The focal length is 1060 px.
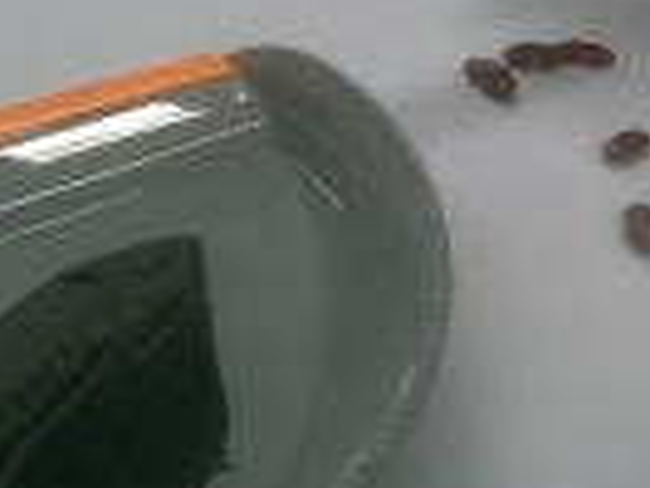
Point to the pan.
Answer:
[51,265]

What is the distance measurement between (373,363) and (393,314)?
11 millimetres

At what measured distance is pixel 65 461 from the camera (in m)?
0.073

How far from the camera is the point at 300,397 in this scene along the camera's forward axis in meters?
0.197

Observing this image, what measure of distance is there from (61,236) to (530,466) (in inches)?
4.03

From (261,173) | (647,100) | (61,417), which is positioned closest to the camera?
(61,417)

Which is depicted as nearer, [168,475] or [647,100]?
[168,475]

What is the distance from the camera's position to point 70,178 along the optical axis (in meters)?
0.237

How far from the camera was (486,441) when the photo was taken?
0.625 feet

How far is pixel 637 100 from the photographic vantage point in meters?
0.267

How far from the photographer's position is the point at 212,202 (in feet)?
0.767

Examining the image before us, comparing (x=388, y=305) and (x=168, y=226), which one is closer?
(x=388, y=305)

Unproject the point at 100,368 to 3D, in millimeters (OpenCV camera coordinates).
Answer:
(-14, 8, 78)

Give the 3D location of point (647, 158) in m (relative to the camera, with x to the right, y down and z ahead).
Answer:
(0.078, -0.021, 0.249)

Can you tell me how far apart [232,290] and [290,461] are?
0.045 meters

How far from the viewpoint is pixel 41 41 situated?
0.282m

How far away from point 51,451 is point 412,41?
0.747ft

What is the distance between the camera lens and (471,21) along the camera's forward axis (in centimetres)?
29.3
